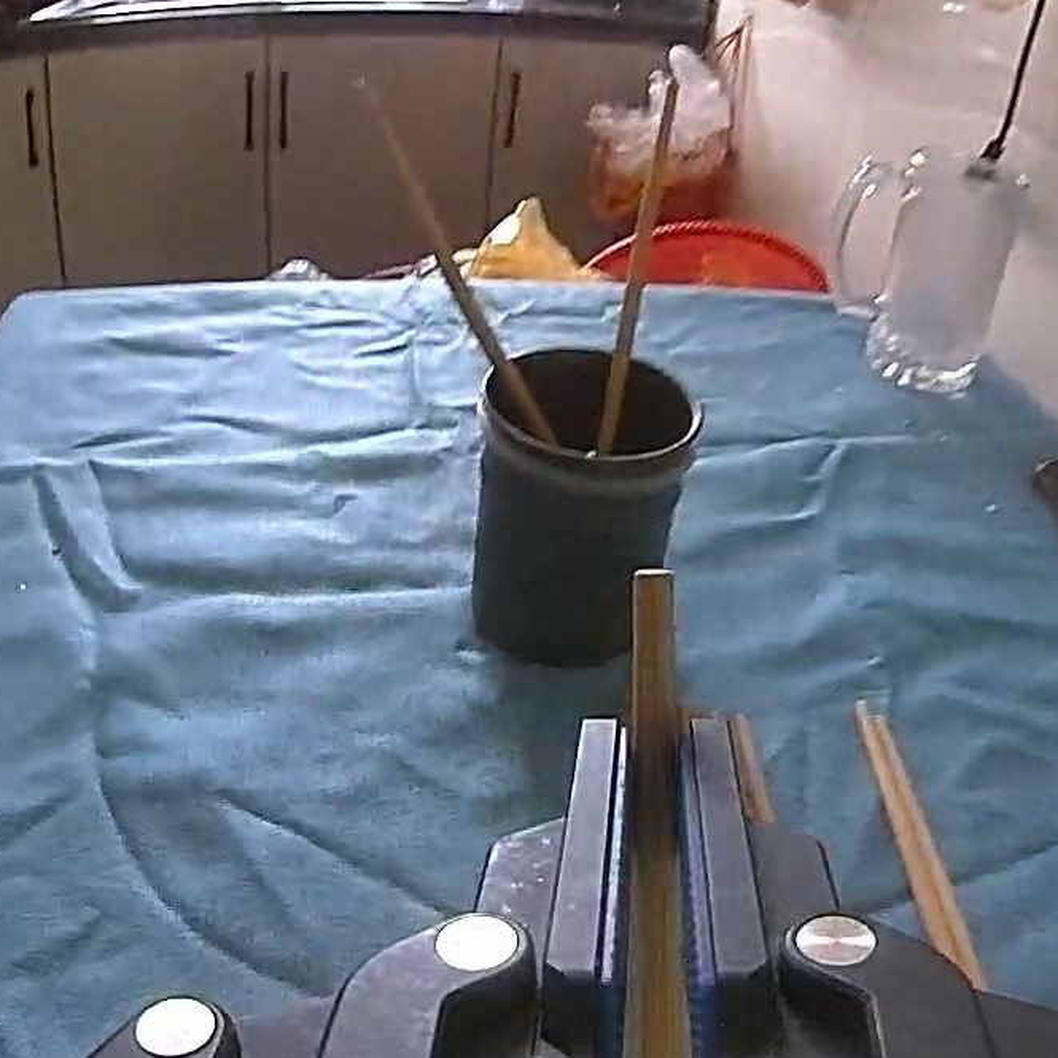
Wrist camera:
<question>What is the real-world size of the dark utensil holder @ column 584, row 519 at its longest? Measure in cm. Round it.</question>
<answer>12 centimetres.</answer>
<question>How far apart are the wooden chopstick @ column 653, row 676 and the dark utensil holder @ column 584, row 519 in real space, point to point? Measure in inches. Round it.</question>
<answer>8 inches.</answer>
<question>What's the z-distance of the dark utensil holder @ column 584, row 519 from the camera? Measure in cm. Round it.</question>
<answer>34 centimetres.</answer>
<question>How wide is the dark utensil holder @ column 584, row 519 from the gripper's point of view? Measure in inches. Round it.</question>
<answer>3 inches.</answer>
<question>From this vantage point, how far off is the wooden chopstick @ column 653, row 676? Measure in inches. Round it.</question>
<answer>5 inches.</answer>
